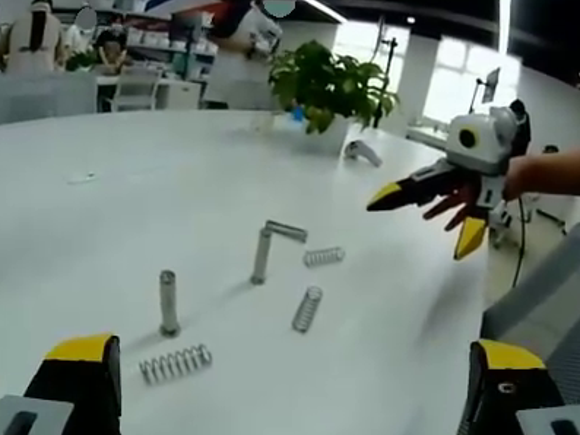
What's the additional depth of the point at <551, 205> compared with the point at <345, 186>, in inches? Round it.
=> 119
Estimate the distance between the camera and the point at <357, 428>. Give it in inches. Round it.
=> 7
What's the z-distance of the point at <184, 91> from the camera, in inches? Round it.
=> 114
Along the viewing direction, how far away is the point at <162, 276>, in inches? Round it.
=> 8
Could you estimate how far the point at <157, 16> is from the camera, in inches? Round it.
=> 155
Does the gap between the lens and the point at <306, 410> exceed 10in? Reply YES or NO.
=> NO
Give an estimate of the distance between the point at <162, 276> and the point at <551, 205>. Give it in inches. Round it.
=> 218
